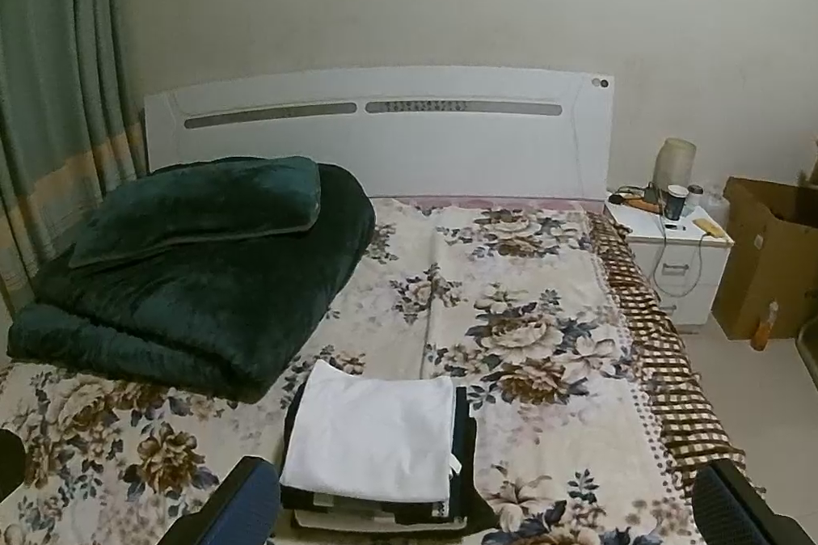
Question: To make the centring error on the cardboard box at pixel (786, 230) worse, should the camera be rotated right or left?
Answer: Left.

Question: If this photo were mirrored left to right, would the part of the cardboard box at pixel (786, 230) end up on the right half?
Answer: No.

